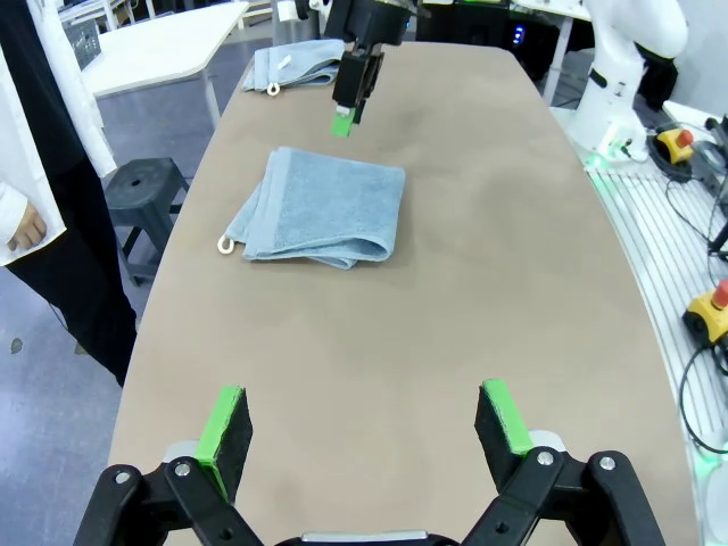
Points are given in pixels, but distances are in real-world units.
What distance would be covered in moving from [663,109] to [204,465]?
1390 millimetres

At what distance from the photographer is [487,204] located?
521 mm

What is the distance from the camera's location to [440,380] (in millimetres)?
383

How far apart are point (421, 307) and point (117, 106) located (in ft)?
10.009

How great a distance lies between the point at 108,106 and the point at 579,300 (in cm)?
325.0

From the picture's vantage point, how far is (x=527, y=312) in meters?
0.425

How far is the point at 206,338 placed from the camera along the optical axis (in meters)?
0.411

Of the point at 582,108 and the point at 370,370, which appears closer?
the point at 370,370

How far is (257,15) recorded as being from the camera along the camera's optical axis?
3.135 metres

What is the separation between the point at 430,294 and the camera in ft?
1.446

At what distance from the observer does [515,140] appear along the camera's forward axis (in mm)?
609

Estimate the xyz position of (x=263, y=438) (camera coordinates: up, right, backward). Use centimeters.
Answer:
(-14.5, -9.1, -35.0)

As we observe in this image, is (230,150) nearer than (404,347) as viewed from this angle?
No

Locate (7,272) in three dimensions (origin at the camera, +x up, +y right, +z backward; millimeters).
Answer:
(39, -1889, -1603)

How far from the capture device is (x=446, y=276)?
1.489 feet

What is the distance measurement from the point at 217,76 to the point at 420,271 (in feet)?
9.024

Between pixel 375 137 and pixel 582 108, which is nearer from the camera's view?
pixel 375 137
